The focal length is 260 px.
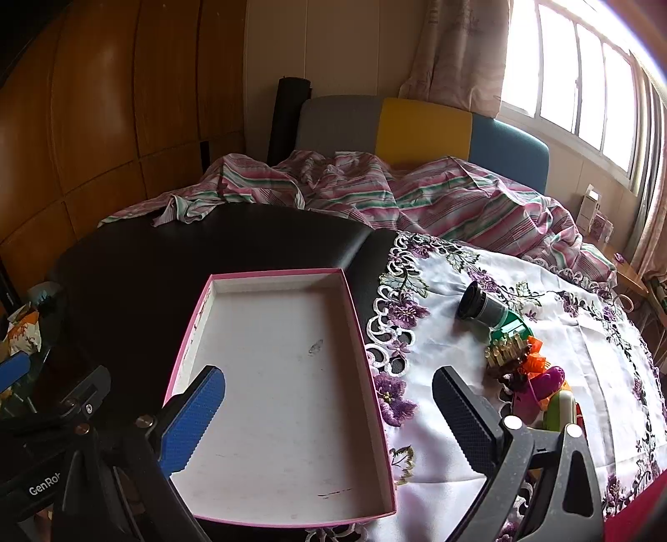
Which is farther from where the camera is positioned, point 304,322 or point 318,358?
point 304,322

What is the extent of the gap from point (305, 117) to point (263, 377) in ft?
3.811

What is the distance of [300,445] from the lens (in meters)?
0.196

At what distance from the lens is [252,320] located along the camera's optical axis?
31.2cm

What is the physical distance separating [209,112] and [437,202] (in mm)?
1230

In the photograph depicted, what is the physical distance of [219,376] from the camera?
4.07 inches

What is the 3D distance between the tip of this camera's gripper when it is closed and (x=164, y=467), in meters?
0.094

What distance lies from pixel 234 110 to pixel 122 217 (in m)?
0.997

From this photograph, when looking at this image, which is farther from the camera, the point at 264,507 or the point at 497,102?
the point at 497,102

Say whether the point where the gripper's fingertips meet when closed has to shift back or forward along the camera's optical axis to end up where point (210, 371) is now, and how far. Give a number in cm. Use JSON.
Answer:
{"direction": "back", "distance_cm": 3.1}

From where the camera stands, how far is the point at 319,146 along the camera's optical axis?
1010 millimetres

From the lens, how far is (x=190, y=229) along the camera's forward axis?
0.540 meters

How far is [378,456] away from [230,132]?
1630mm

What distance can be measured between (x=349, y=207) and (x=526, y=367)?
1.840ft

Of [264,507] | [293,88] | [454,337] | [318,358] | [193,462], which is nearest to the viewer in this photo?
[264,507]

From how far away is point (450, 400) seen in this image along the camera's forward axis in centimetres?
8.6

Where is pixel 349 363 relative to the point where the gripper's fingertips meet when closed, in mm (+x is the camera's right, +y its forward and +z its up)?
(22, 138, -41)

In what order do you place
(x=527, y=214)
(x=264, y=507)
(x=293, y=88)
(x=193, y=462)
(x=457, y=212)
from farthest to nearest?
(x=293, y=88) > (x=457, y=212) > (x=527, y=214) > (x=193, y=462) > (x=264, y=507)

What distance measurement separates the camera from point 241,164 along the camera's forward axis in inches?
29.82

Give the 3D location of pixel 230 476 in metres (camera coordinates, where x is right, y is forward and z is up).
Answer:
(-0.083, 0.166, -0.159)

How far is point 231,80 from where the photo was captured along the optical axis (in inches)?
40.86

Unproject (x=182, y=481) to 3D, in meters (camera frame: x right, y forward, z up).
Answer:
(-0.129, 0.152, -0.169)

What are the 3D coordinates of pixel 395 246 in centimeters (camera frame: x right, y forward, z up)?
(13.2, 47.8, 8.7)

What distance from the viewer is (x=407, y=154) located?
0.880 metres

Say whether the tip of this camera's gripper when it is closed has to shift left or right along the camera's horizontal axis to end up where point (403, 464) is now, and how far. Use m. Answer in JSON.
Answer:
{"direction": "right", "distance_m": 0.065}

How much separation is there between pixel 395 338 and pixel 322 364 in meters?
0.097

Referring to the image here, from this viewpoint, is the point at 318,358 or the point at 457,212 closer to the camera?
the point at 318,358
